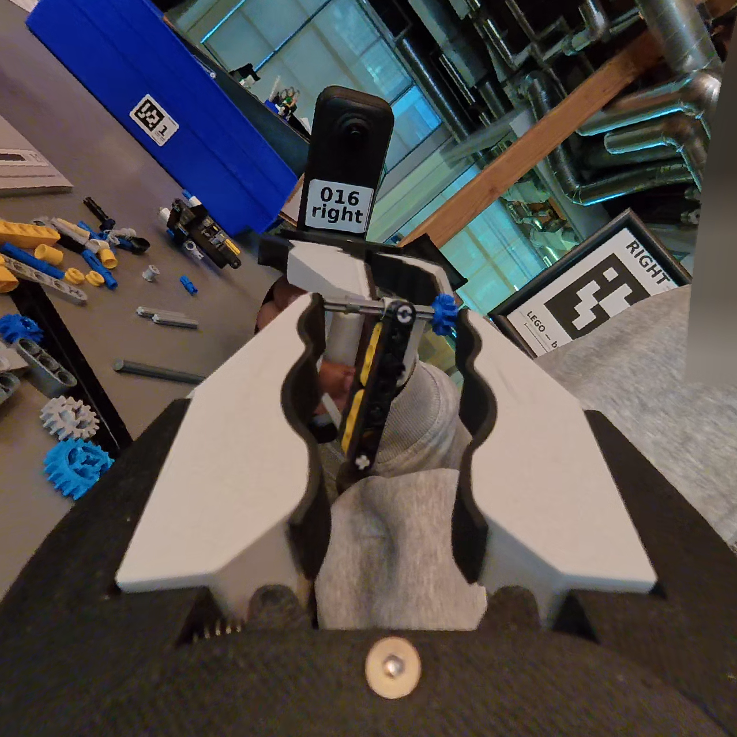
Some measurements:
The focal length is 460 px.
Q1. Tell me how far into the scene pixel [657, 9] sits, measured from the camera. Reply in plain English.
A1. Pixel [657, 9] has a depth from the camera of 216.1 centimetres.

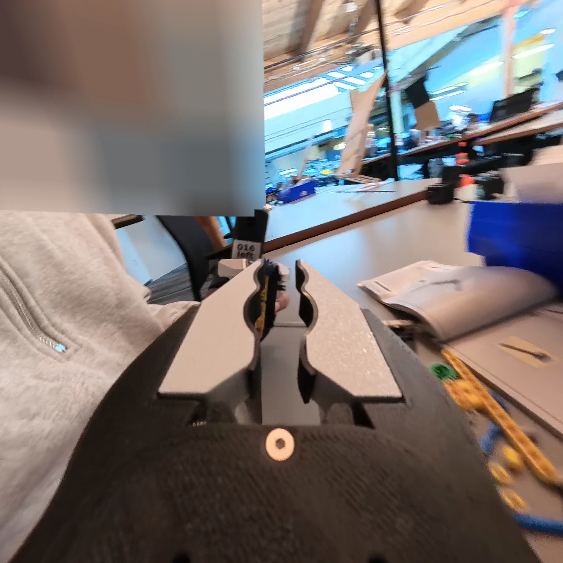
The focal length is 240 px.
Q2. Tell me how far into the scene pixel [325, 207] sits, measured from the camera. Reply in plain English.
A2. Pixel [325, 207] has a depth from the camera of 111.1 centimetres.

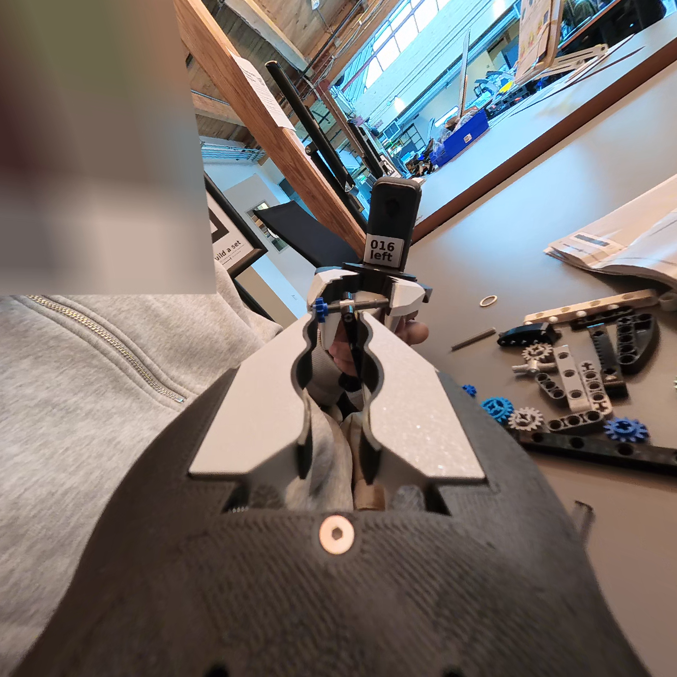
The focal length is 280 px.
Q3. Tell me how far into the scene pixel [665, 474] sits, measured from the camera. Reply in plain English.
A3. Pixel [665, 474] has a depth from the camera of 11.2 centimetres.

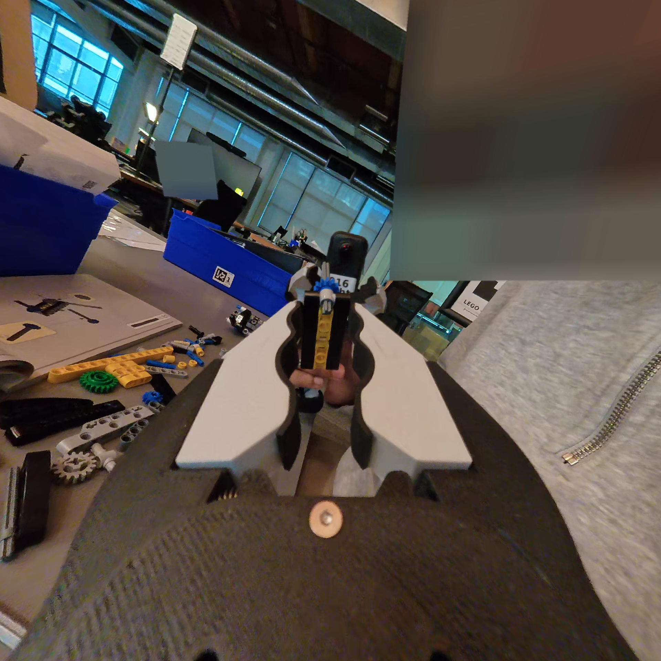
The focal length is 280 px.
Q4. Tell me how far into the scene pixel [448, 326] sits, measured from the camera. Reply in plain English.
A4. Pixel [448, 326] has a depth from the camera of 499.9 centimetres.

